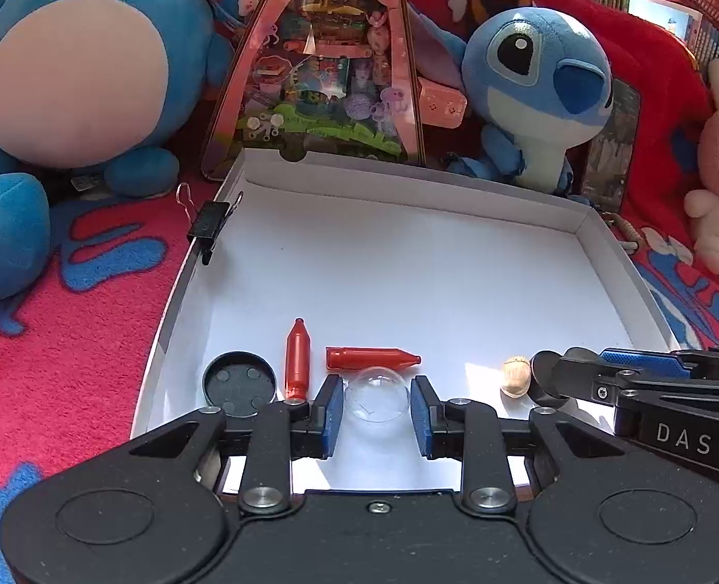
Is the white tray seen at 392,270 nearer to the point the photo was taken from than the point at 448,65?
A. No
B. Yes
B.
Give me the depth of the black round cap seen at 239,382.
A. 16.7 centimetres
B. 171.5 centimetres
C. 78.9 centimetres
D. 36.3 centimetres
A.
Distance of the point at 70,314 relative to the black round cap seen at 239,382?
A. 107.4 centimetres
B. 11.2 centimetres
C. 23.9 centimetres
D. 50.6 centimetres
B.
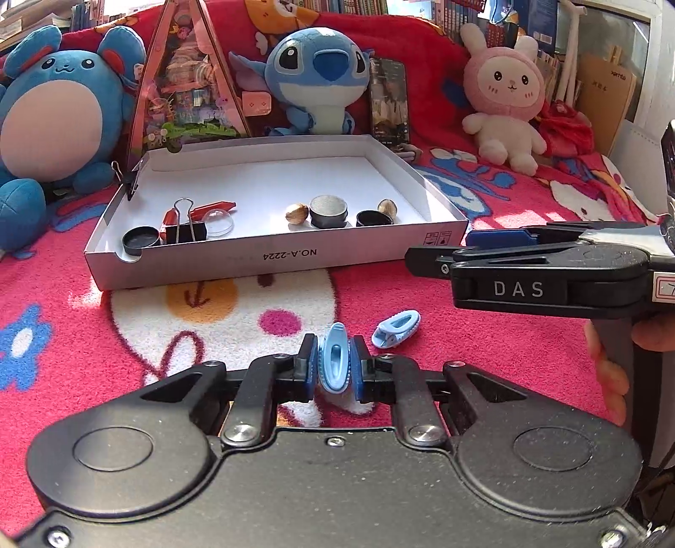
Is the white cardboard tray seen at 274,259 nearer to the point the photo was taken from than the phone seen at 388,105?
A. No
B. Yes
B.
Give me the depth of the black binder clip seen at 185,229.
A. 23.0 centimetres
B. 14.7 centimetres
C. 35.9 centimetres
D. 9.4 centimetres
A.
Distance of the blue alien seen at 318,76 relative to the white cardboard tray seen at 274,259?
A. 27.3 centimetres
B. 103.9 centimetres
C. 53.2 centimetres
A.
